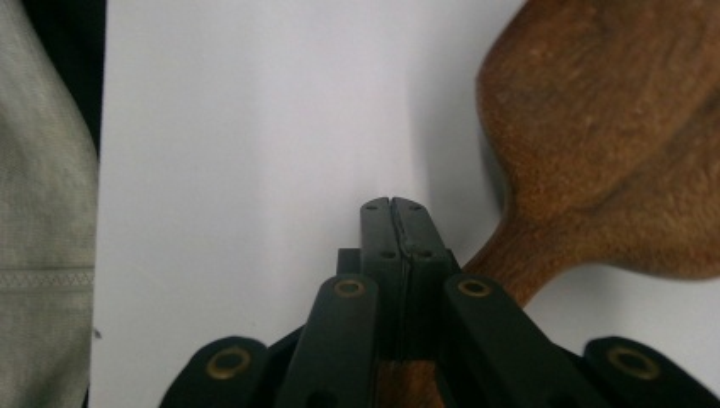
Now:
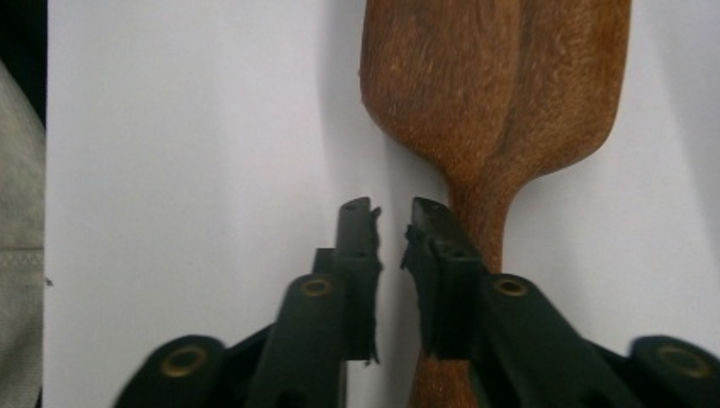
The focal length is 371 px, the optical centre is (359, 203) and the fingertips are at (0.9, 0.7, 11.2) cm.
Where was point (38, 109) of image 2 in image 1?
[86, 114]
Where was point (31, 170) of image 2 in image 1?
[75, 181]
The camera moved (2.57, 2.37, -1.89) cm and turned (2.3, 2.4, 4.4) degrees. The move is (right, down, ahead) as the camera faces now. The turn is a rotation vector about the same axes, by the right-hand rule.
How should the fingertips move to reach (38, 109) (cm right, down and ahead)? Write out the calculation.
Match in image 1: (86, 114)
Lens distortion: small
With the camera's turn undone = (86, 114) rotated by (-2.3, -2.4, -4.4) degrees = (58, 149)
Disparity in y = 149 - 109 = 40 px
Pixels from centre = 149 - 203 = -54 px
Depth = (focal length · move down - pixels from centre · move ahead) / disparity = (371 · 2.37 - (-54) · (-1.89)) / 40 = (879.27 - 102.06) / 40 = 777.21 / 40 = 19.4 cm
Right of the camera ≈ -17.0 cm
Down from the camera ≈ -5.0 cm
From the fingertips = (right, down, depth) - fingertips = (-17.0, -5.0, 19.4) - (0.9, 0.7, 11.2) = (-17.9, -5.7, 8.2) cm
Between the fingers? no
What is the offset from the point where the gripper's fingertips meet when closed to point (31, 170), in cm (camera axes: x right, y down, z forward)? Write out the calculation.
Match in image 1: (75, 181)
Lens distortion: small
With the camera's turn undone = (75, 181) rotated by (-2.3, -2.4, -4.4) degrees = (49, 219)
Disparity in y = 219 - 170 = 49 px
Pixels from centre = 219 - 203 = 16 px
Depth = (focal length · move down - pixels from centre · move ahead) / disparity = (371 · 2.37 - 16 · (-1.89)) / 49 = (879.27 - (-30.24)) / 49 = 909.51 / 49 = 18.6 cm
Right of the camera ≈ -16.6 cm
Down from the camera ≈ -1.7 cm
From the fingertips = (right, down, depth) - fingertips = (-16.6, -1.7, 18.6) - (0.9, 0.7, 11.2) = (-17.5, -2.4, 7.4) cm
Between the fingers? no
